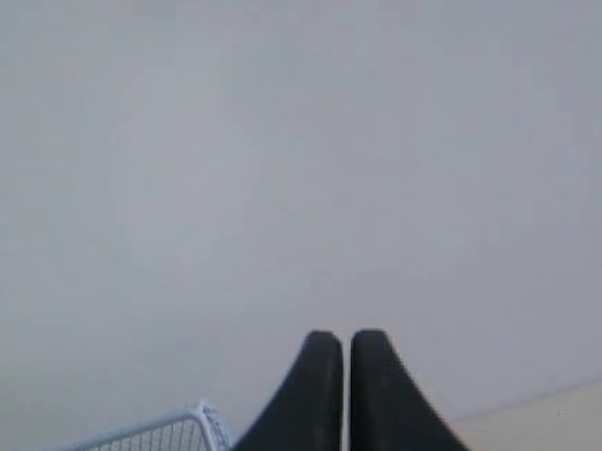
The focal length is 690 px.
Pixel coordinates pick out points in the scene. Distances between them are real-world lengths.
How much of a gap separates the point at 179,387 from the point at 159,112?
0.273m

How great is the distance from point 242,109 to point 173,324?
0.222m

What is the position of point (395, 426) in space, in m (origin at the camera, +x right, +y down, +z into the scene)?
(0.012, 0.025, 0.085)

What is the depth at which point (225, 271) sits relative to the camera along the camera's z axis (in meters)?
0.677

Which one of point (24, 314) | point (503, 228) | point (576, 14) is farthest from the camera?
point (24, 314)

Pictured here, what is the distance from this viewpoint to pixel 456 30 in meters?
0.611

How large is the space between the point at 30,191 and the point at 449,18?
0.421m

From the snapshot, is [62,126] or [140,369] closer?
[62,126]

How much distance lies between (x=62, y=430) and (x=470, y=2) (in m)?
0.575

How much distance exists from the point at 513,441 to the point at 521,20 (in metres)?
0.385

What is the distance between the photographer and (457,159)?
25.13 inches

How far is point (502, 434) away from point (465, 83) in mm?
333

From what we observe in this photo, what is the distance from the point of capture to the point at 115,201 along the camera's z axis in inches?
26.30

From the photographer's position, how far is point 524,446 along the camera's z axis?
62.0 centimetres

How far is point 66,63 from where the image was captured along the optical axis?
641mm

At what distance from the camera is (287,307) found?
682 millimetres

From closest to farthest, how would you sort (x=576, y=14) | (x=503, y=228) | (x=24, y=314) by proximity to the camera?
(x=576, y=14), (x=503, y=228), (x=24, y=314)

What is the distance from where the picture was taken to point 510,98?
24.50 inches

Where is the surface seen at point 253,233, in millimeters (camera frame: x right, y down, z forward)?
(-45, 8, 667)

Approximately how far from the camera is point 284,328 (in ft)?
2.254

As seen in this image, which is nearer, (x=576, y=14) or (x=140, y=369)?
(x=576, y=14)

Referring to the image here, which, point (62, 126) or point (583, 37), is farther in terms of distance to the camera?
point (62, 126)

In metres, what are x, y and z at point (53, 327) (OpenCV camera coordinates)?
(-0.239, 0.099, 0.701)
